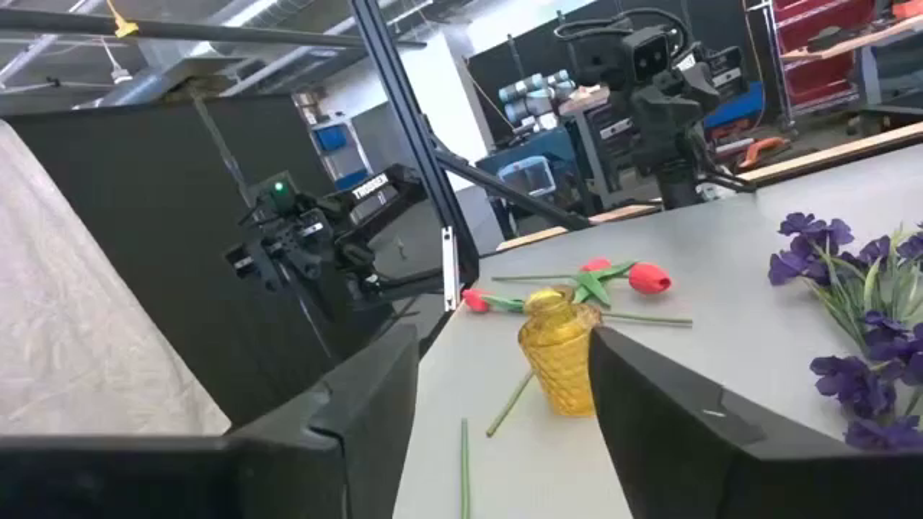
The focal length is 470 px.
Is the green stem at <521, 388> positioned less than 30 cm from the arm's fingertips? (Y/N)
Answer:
N.
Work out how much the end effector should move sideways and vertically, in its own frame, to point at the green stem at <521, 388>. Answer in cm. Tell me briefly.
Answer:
You'd move 4.5 cm to the right and 22.0 cm down.
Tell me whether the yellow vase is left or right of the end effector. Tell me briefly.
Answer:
I'd say right.
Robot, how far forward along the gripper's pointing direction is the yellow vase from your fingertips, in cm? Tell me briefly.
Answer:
About 23.6 cm, forward only.
